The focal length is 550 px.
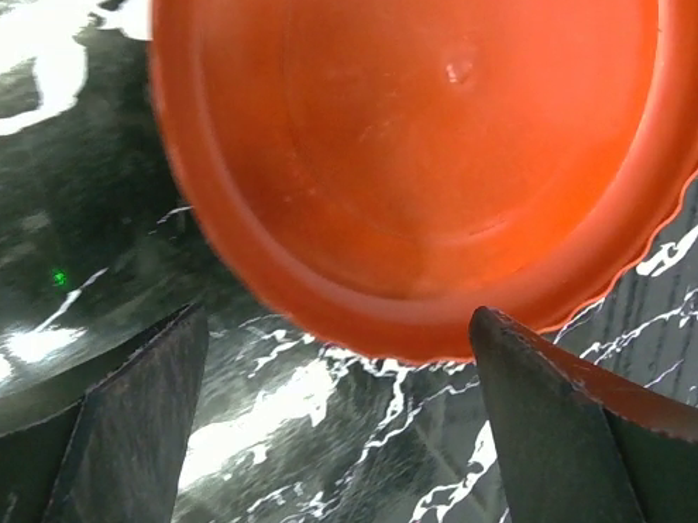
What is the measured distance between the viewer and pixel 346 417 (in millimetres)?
217

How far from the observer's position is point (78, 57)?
14.8cm

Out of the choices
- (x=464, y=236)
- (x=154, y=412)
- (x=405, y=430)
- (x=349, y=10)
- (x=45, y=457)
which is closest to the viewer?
(x=45, y=457)

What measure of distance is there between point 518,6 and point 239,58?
0.086 meters

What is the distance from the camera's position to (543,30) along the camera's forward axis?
16.6 centimetres

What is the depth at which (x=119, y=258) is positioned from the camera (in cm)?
16.9

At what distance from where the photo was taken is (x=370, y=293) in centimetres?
17.1

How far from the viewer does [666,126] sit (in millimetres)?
183

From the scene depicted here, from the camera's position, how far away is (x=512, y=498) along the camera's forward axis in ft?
0.383

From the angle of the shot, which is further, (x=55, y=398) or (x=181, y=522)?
(x=181, y=522)

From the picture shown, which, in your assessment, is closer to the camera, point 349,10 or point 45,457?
point 45,457

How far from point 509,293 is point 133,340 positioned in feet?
0.407

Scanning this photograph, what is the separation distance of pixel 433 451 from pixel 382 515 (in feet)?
0.116

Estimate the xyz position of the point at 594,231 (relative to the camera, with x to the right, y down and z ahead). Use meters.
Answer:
(0.085, -0.010, 0.189)

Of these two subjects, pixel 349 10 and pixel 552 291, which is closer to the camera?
pixel 349 10

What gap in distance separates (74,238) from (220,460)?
9.6 cm

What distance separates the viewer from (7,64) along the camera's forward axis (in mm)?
143

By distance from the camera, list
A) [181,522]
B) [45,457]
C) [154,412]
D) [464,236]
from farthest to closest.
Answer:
[181,522] → [464,236] → [154,412] → [45,457]

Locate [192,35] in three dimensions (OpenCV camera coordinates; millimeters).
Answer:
(-36, -52, 125)

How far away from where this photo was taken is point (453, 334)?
0.583 feet

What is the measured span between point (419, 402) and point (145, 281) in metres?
0.120

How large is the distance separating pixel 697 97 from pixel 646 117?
0.016m

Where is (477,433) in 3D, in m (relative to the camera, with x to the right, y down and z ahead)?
(0.057, 0.076, 0.244)
